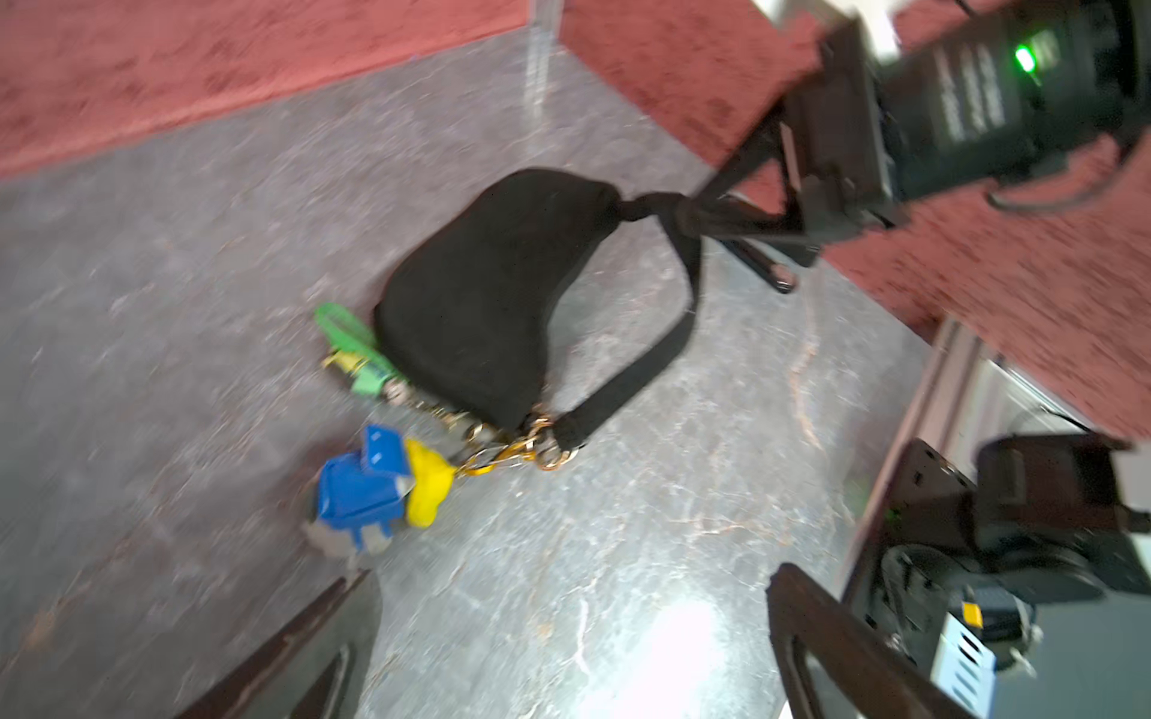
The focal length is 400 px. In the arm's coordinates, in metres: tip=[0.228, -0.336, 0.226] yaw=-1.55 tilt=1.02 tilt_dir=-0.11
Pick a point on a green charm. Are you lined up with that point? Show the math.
Green charm: at (348, 348)
Where the gripper would land, going straight down: (507, 604)
Error right in the image ≈ -0.136 m
Error up in the image ≈ 0.160 m
Image right, in the arm's axes = (cos(yaw), sin(yaw)) = (cos(-1.55), sin(-1.55)) = (0.021, -1.000)
Image up, in the arm's axes = (-sin(yaw), cos(yaw)) = (1.000, 0.021)
Move = error right · image right + error up · image up = -0.136 · (0.021, -1.000) + 0.160 · (1.000, 0.021) = (0.157, 0.139) m
Goal = tip + move = (0.228, -0.336) + (0.157, 0.139) = (0.385, -0.197) m
Distance to move = √(0.157² + 0.139²) = 0.210 m
Lined up (within 0.02 m)? 0.210 ≥ 0.02, so no
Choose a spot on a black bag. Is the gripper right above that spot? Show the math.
Black bag: at (486, 299)
Where the gripper would land, going straight down: (507, 604)
Error right in the image ≈ -0.037 m
Error up in the image ≈ 0.207 m
Image right, in the arm's axes = (cos(yaw), sin(yaw)) = (cos(-1.55), sin(-1.55)) = (0.021, -1.000)
Image up, in the arm's axes = (-sin(yaw), cos(yaw)) = (1.000, 0.021)
Move = error right · image right + error up · image up = -0.037 · (0.021, -1.000) + 0.207 · (1.000, 0.021) = (0.206, 0.041) m
Goal = tip + move = (0.228, -0.336) + (0.206, 0.041) = (0.434, -0.295) m
Distance to move = √(0.206² + 0.041²) = 0.210 m
Lined up (within 0.02 m)? 0.210 ≥ 0.02, so no
